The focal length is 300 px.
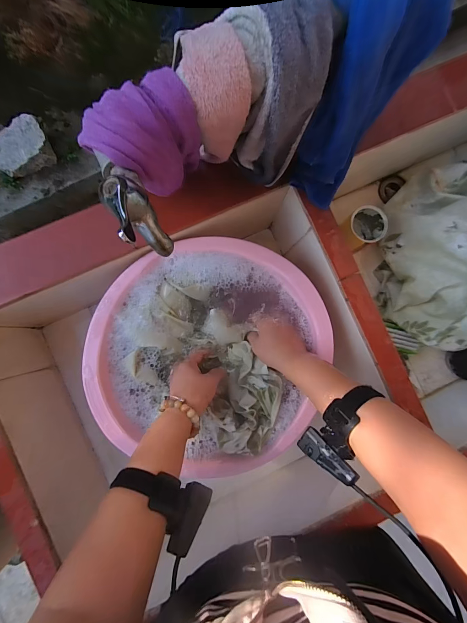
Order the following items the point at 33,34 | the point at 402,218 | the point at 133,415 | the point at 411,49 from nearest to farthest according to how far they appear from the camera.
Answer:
the point at 411,49 → the point at 133,415 → the point at 402,218 → the point at 33,34

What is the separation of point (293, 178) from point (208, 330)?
258 mm

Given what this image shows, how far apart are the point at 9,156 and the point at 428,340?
1469mm

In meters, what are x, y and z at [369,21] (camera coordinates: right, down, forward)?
(0.105, -0.224, 0.232)

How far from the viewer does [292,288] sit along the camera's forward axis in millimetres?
459

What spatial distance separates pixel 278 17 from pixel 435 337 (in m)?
0.53

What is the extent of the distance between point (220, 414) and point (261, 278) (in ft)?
0.71

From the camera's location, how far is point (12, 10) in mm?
1183

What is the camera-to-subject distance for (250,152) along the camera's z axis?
1.124 feet

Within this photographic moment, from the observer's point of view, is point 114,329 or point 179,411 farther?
point 114,329

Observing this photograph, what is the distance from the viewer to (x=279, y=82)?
240mm

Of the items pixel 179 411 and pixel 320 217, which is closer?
pixel 179 411

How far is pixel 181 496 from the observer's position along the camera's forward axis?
334mm

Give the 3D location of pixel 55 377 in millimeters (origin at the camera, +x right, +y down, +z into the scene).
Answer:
(-330, 122, 556)

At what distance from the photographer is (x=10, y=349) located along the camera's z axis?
48.8cm

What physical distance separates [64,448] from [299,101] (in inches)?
23.94

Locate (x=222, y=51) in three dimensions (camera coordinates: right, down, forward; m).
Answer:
(-0.008, -0.198, 0.229)

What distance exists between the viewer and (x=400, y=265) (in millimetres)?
557

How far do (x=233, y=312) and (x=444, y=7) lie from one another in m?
0.38

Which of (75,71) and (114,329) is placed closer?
(114,329)

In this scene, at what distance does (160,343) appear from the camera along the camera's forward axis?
0.46 meters

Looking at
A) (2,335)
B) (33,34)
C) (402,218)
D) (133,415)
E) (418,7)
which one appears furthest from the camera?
(33,34)

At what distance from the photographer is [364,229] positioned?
1.907ft
